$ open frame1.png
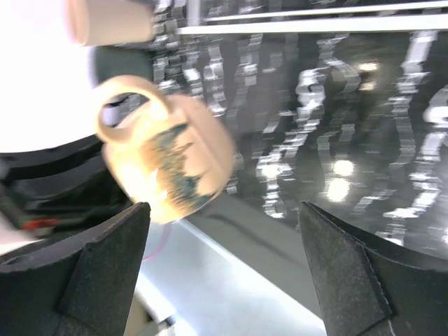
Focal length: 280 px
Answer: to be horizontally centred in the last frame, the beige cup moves right.
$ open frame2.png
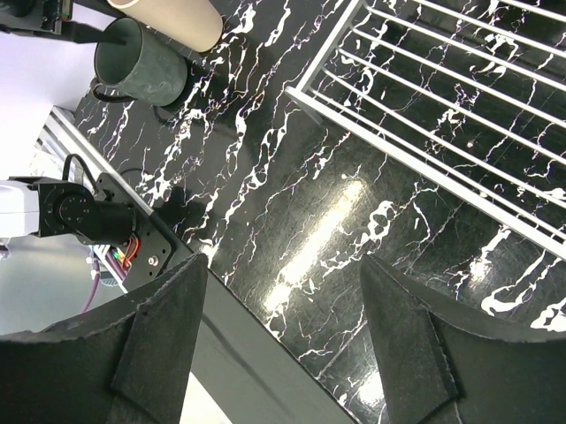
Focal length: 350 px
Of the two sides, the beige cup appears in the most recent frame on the left.
